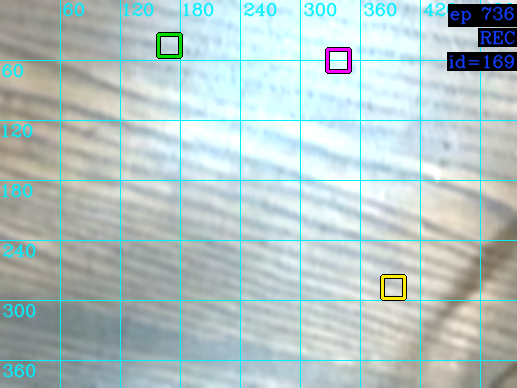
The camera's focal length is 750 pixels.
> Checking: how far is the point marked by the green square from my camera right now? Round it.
22 cm
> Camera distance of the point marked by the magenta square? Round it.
23 cm
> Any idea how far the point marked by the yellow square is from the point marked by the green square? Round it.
11 cm
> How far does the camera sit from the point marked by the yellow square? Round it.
25 cm
